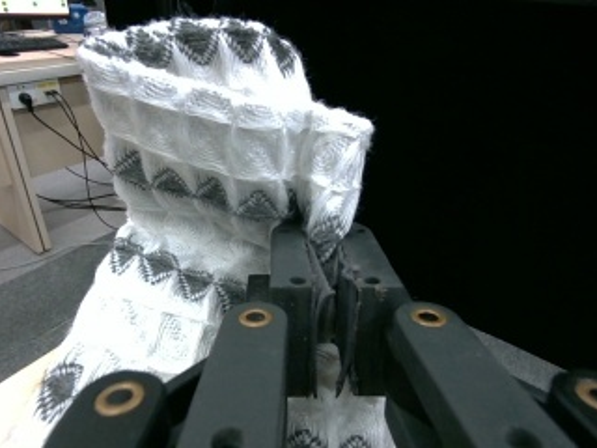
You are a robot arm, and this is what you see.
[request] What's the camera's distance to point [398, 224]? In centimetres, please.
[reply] Estimated at 115.2cm.
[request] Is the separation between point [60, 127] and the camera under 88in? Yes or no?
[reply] Yes
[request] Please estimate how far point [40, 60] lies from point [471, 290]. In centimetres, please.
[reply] They're about 157.1cm apart.
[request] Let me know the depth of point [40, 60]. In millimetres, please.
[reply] 1358mm or so.
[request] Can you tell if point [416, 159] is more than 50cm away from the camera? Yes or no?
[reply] Yes
